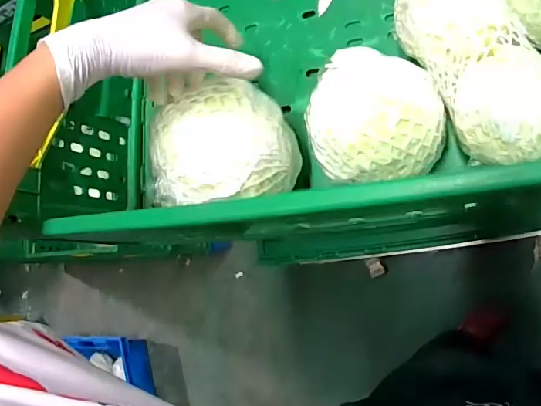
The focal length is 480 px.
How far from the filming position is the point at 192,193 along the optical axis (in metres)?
0.378

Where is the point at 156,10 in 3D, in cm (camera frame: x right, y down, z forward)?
(-8.4, -13.3, 31.1)

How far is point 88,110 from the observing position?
486mm

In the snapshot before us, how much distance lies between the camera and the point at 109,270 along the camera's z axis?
178.0cm

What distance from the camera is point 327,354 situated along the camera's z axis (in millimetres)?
1481

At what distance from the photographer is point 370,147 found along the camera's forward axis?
0.345 m

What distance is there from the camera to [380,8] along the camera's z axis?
1.487 feet

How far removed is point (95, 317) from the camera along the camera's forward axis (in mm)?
1769

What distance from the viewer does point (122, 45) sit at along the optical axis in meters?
0.294

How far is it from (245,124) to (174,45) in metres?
0.095

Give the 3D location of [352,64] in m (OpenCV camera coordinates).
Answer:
(0.064, -0.110, 0.362)

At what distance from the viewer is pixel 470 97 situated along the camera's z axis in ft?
1.065

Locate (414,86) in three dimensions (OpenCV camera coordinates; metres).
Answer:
(0.110, -0.089, 0.346)
